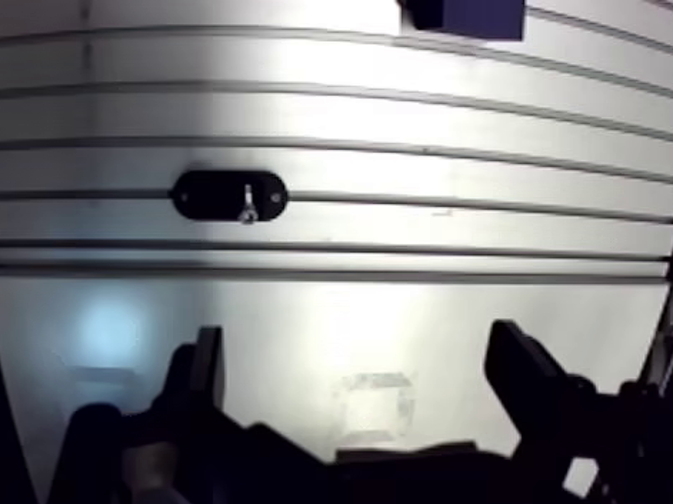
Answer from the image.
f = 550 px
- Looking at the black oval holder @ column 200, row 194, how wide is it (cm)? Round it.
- 5 centimetres
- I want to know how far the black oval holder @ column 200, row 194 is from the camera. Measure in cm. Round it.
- 49 centimetres
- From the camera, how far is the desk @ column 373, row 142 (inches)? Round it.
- 19 inches
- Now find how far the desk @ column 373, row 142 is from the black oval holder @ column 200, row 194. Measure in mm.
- 166 millimetres
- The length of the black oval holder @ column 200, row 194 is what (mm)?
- 109 millimetres
